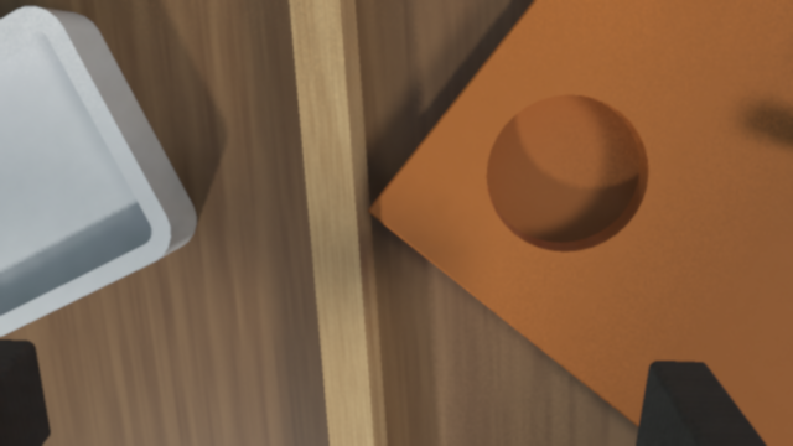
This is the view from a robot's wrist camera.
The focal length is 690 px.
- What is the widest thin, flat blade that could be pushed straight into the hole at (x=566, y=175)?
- 4 centimetres
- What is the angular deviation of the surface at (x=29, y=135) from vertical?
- 90°
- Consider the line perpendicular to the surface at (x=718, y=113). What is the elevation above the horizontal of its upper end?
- 90°
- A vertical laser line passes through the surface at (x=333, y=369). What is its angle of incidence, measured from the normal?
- 0°
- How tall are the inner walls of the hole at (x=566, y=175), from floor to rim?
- 1 centimetre
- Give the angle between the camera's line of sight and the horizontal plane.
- 76°
